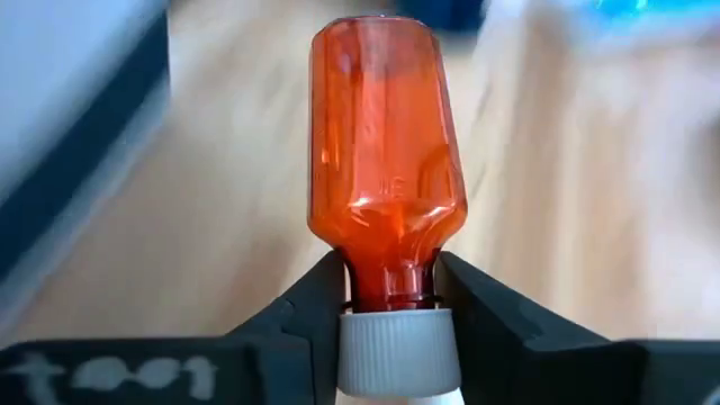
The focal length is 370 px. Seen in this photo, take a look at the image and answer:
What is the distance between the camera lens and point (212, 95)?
292 mm

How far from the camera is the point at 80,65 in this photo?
13.7 cm

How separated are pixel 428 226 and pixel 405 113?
0.031m

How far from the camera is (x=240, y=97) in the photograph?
0.291 m

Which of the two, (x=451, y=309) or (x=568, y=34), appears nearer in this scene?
(x=451, y=309)

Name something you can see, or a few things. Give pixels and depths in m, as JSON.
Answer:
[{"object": "white cap", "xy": [396, 358], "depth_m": 0.079}, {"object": "orange vial", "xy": [386, 191], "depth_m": 0.090}]

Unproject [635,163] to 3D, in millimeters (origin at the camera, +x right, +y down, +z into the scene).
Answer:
(190, -30, 252)

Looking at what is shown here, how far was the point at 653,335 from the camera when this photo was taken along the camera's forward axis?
0.595ft

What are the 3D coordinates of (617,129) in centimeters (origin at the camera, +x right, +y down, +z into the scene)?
(19.2, -5.7, 27.2)

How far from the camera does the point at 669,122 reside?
0.911 feet

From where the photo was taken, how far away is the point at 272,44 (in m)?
0.337

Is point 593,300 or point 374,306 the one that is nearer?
point 374,306

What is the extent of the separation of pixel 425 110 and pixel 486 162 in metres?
0.167

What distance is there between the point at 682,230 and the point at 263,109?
0.293 meters

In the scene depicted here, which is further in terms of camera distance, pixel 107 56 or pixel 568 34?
pixel 568 34

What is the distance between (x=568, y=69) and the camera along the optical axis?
31.8cm

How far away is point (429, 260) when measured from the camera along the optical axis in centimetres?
9.2

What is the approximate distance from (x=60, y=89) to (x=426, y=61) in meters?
0.130
